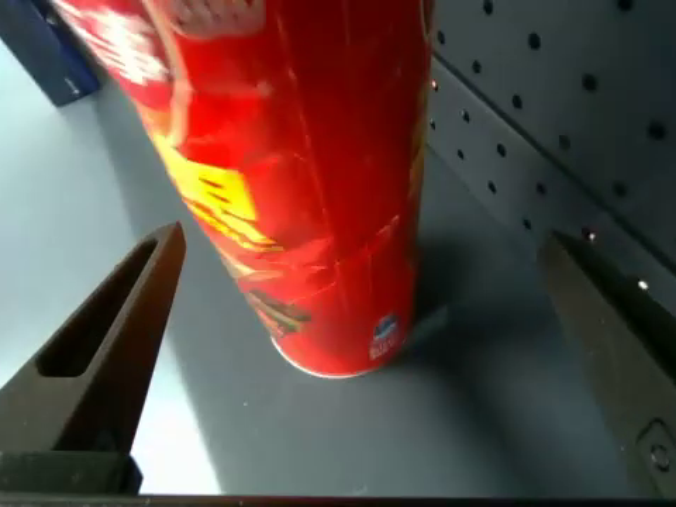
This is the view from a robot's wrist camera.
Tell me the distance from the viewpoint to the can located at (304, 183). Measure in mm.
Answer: Looks like 99 millimeters.
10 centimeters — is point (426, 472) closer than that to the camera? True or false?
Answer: False
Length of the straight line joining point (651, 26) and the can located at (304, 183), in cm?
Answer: Close to 9.6 centimeters.
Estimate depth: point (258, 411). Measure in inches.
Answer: Close to 8.3 inches.
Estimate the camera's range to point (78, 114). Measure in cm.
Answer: Approximately 33.4 centimeters.
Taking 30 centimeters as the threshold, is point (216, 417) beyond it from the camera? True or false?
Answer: False
